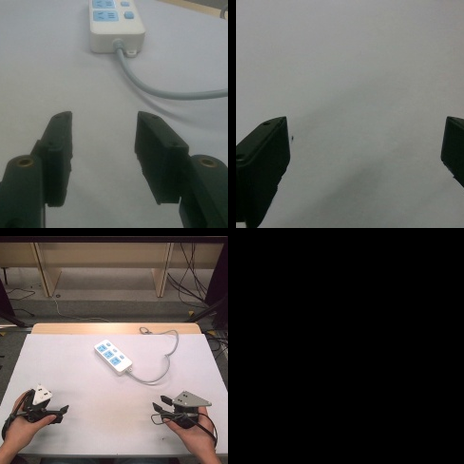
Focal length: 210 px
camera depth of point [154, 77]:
25.4 cm
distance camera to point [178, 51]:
29.6 cm
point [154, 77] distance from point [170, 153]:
19.1 cm
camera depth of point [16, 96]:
21.3 cm
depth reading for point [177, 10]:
38.8 cm
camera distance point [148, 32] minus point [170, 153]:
25.2 cm
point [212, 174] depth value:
6.8 cm
